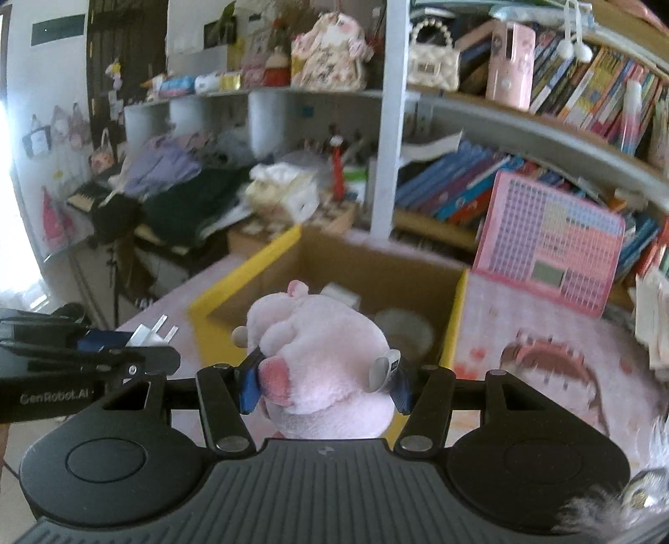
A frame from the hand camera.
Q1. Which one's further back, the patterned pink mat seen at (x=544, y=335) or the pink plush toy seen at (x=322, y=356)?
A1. patterned pink mat

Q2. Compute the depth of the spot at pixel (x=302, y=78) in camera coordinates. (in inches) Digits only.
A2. 22.1

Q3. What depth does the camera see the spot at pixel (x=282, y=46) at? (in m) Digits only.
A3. 0.634

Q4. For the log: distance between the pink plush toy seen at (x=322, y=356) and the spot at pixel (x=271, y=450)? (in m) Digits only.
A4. 0.059

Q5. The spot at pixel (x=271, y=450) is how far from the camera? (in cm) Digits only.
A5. 5.6

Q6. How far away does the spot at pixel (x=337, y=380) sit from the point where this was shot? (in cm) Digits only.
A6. 11.0

